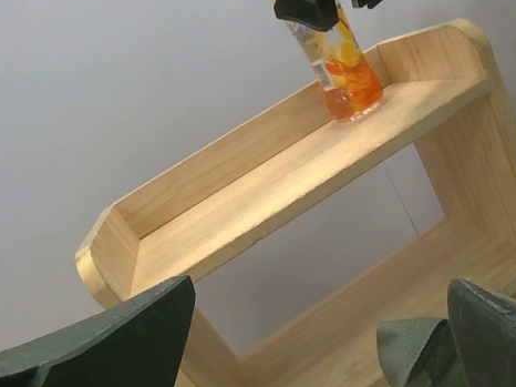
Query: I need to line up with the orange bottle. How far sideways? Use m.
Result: right: 0.028 metres
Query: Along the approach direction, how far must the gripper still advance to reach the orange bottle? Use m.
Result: ~0.333 metres
